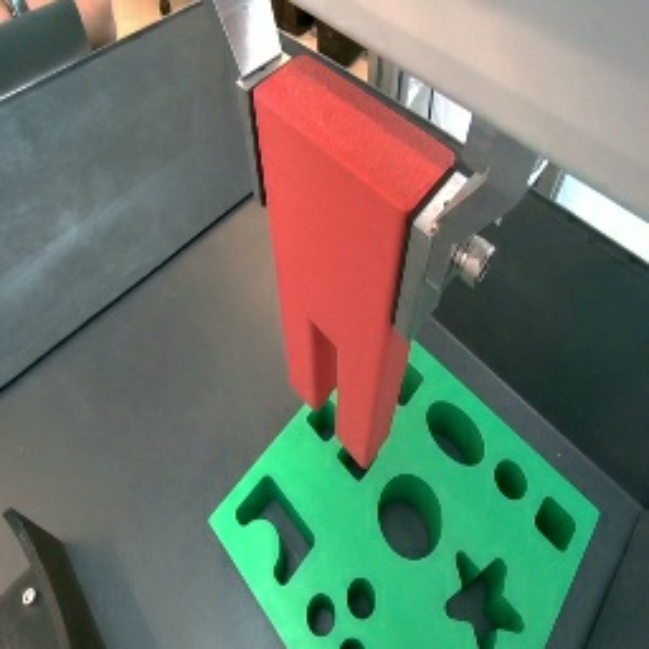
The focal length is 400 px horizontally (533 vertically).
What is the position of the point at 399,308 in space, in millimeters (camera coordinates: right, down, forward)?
(26, -4, 127)

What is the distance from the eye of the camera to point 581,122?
6.2cm

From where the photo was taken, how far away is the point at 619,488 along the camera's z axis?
0.37m

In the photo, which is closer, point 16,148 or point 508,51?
point 508,51

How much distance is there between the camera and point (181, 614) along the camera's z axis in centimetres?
33.6

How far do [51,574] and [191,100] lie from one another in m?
0.45

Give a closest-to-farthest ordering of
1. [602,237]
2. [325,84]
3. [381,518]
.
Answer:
[325,84] → [602,237] → [381,518]

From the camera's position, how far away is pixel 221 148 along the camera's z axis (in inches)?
22.39

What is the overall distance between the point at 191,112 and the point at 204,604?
0.46 meters

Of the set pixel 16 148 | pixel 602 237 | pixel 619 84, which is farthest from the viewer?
pixel 16 148

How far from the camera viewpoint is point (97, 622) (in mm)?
336

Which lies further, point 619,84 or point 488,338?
point 488,338

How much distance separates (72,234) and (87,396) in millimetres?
154

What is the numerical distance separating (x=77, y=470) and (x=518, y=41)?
1.504 feet

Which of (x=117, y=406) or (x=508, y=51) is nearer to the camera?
(x=508, y=51)

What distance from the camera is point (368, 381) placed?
16.4cm

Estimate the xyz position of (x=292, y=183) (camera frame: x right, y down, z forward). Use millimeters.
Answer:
(-8, -35, 133)

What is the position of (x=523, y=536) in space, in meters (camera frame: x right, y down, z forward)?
(0.163, 0.125, 0.309)

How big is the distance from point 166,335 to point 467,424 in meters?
0.34

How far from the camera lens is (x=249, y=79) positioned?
0.13 m

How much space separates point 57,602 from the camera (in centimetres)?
29.4

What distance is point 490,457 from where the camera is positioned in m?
0.34

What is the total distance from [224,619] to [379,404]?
0.25 metres
